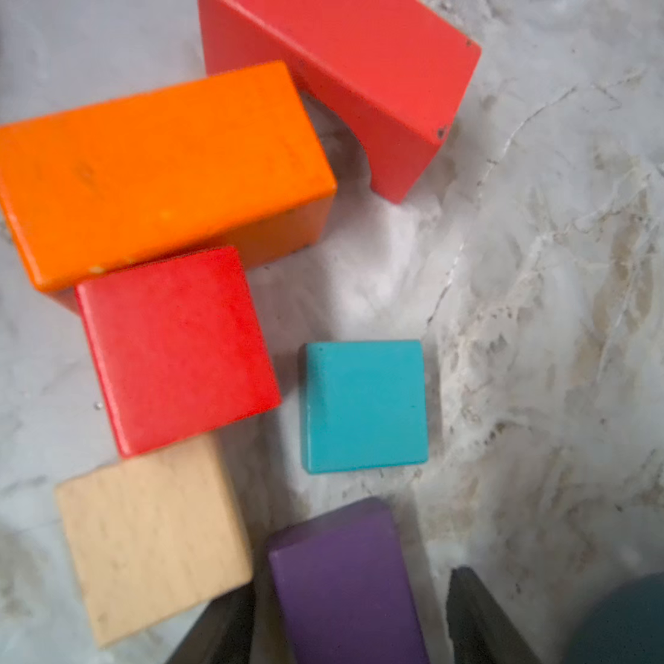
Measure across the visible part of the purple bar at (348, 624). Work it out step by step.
Physical size ≈ 2.9 cm
Edges: (289, 639), (414, 608)
Size in the image = √((414 − 289)² + (639 − 608)²) = 129 px
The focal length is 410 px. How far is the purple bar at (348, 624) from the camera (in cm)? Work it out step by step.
Depth = focal length × physical size / size in the image = 410 × 2.9 / 129 = 9.2 cm
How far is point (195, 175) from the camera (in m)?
0.077
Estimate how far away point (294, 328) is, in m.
0.108
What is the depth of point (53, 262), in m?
0.070
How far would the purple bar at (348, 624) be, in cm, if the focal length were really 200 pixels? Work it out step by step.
Depth = focal length × physical size / size in the image = 200 × 2.9 / 129 = 4.5 cm
